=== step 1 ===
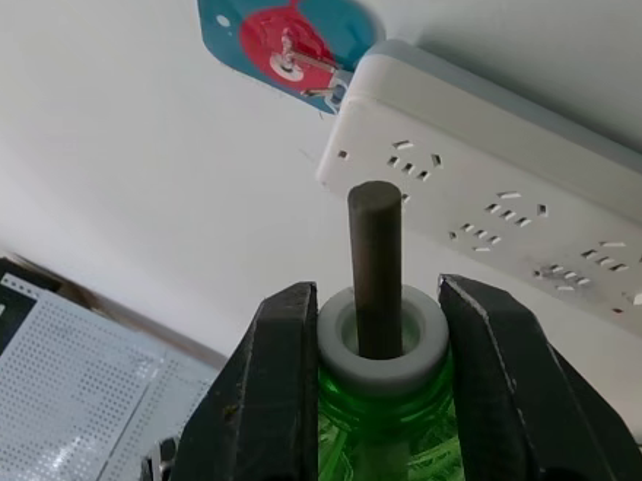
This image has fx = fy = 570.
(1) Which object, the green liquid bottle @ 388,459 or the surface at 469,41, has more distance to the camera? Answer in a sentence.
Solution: Seen from the camera, of the green liquid bottle @ 388,459 and the surface at 469,41 the further one is the surface at 469,41.
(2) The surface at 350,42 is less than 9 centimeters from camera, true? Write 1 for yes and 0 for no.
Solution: 0
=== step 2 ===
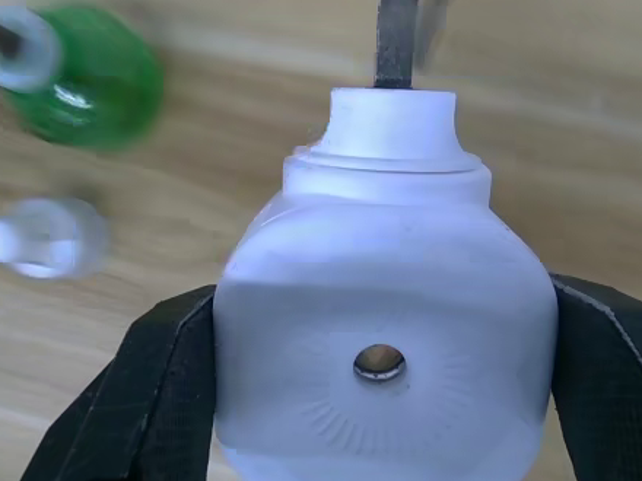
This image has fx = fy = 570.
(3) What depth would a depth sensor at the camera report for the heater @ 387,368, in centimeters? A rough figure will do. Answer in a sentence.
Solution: The heater @ 387,368 sits 9 centimeters from the camera.
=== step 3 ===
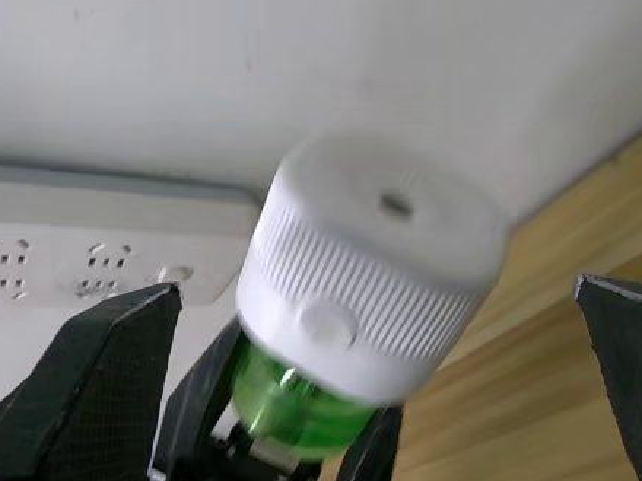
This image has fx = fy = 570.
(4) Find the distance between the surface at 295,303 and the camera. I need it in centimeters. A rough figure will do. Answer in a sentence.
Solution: The camera sees the surface at 295,303 at a depth of 12 centimeters.
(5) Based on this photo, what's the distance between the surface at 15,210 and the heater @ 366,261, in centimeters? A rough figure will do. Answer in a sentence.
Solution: As the crow flies, the surface at 15,210 to the heater @ 366,261 is 17 centimeters.
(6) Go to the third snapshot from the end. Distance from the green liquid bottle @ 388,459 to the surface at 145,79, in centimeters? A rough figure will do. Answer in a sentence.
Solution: The actual distance between the surface at 145,79 and the green liquid bottle @ 388,459 is close to 24 centimeters.
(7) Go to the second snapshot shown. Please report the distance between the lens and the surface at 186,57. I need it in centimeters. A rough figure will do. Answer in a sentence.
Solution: The range from the camera to the surface at 186,57 is 20 centimeters.
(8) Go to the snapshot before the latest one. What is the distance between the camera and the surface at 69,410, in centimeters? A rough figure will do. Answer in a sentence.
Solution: The camera sees the surface at 69,410 at a depth of 7 centimeters.
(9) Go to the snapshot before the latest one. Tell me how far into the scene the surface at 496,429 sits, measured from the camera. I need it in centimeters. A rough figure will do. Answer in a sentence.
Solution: The surface at 496,429 has a depth from the camera of 9 centimeters.
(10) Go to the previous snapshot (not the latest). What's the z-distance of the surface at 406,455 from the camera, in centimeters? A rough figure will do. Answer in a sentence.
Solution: The photo places the surface at 406,455 at a depth of 9 centimeters.
